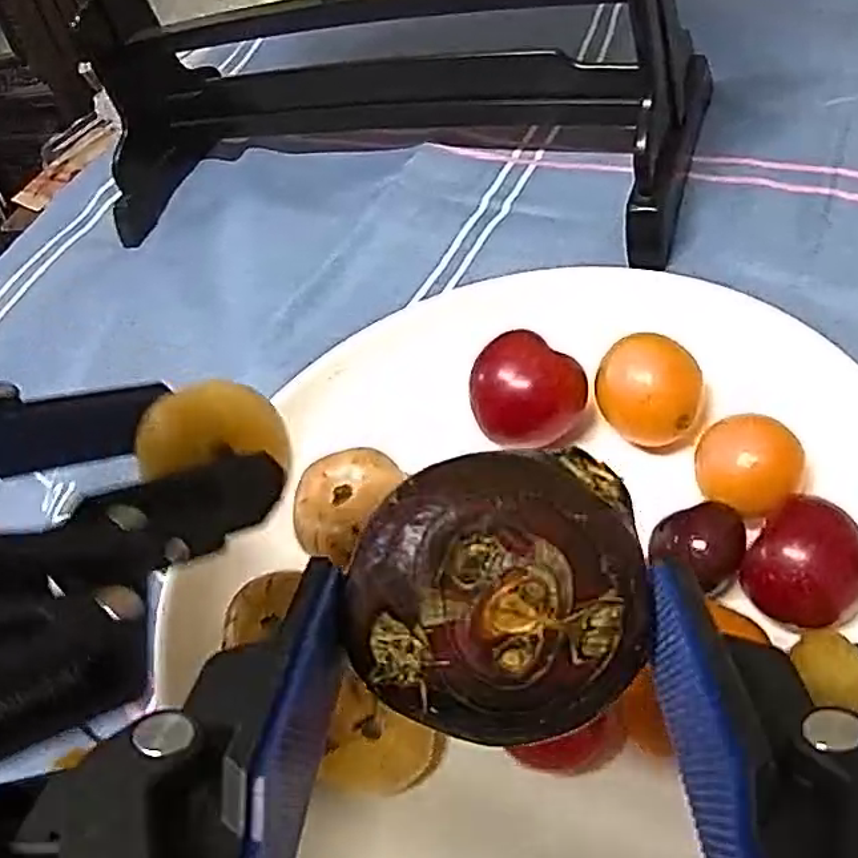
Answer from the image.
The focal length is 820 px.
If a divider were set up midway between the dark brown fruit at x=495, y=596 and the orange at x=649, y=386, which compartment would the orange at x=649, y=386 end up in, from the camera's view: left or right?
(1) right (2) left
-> (1) right
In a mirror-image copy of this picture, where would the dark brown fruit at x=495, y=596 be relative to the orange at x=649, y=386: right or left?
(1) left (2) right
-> (2) right
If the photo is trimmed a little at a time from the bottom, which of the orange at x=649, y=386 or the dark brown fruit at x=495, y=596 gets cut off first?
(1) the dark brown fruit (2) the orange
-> (1) the dark brown fruit
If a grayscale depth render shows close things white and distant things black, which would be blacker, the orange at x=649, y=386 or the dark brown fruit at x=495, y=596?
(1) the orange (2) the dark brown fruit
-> (1) the orange
